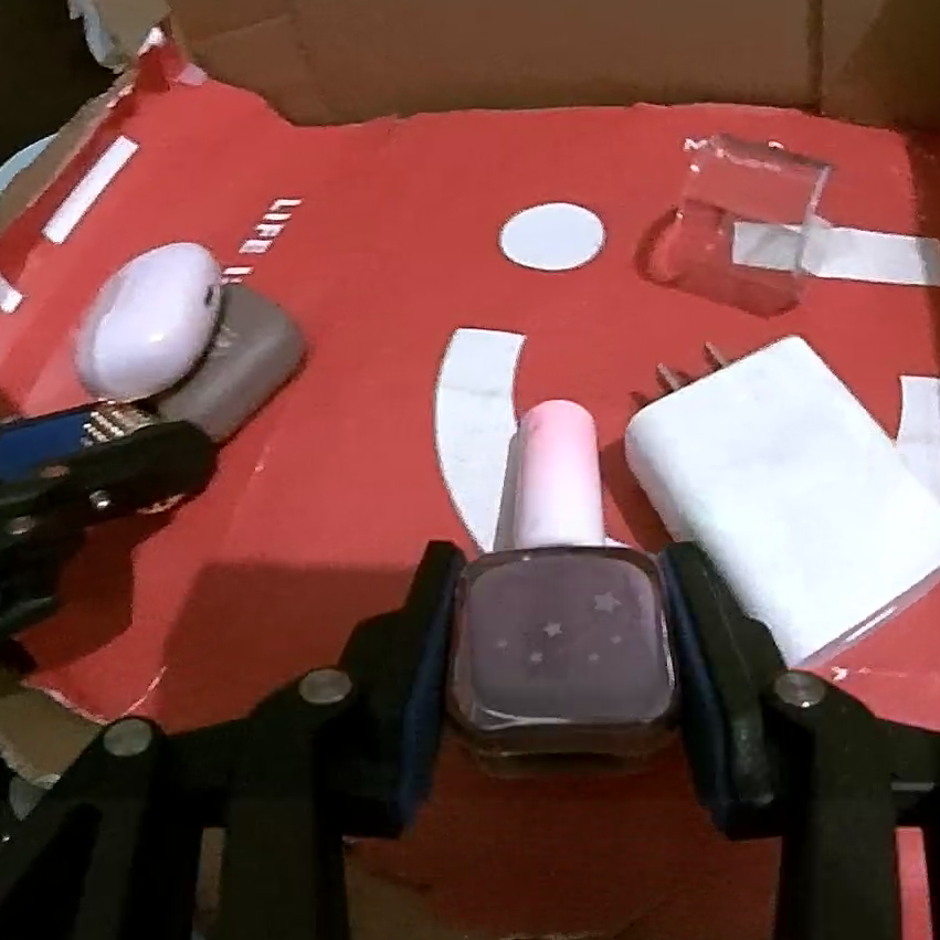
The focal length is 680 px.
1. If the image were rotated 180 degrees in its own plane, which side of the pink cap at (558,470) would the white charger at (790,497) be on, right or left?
Left.
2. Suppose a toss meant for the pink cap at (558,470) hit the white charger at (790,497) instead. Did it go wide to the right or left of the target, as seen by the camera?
Right.
